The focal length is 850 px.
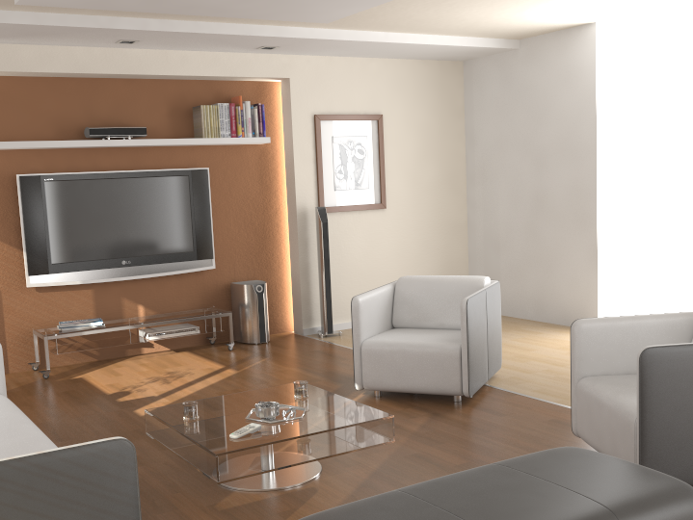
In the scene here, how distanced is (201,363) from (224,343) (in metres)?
0.83

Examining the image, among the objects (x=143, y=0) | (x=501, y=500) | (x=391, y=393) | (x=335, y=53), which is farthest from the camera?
(x=335, y=53)

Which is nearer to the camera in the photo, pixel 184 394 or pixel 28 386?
pixel 184 394

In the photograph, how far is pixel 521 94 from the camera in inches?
313

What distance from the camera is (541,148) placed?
780 centimetres

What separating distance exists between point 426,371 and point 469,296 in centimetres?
53

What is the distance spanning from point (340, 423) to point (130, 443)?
1.46 meters

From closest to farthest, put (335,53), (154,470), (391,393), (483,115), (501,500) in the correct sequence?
1. (501,500)
2. (154,470)
3. (391,393)
4. (335,53)
5. (483,115)

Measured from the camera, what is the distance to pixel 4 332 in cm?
666

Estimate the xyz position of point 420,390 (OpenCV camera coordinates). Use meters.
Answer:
(0.46, 0.81, 5.27)

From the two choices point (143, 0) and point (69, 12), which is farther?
point (69, 12)

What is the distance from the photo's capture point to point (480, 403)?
5215mm

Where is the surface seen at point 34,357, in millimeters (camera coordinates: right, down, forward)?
(-2504, 785, 6792)

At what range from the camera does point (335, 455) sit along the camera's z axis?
3808 millimetres

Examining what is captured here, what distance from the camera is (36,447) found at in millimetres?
3417

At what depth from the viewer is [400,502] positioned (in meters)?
2.77

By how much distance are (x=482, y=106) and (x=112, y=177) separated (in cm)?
364

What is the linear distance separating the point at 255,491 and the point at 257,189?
4250mm

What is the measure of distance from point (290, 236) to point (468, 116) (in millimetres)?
2248

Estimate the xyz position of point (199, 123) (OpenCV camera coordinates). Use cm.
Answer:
(-126, -116, 729)

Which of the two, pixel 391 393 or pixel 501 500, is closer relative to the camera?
pixel 501 500

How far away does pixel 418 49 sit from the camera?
25.1 feet

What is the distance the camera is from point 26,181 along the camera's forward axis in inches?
260
